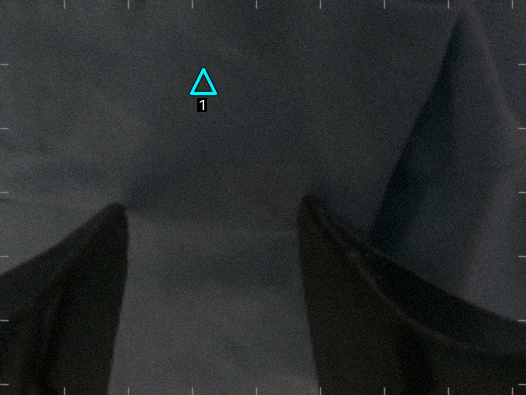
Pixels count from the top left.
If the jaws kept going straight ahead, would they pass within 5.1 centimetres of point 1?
Yes
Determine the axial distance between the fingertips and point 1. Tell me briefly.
1.5 centimetres along the approach axis.
